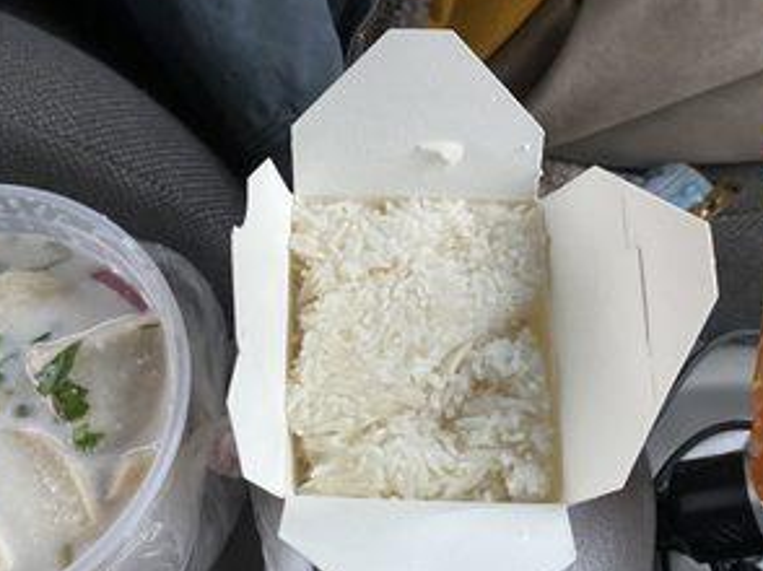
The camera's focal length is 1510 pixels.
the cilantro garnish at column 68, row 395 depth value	47.5 cm
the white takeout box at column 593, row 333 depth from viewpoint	49.1 cm
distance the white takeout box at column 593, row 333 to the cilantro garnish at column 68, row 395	16.9 cm
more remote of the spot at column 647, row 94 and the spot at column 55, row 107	the spot at column 647, row 94
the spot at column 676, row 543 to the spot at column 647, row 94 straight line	20.3 cm
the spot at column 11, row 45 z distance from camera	49.9 cm
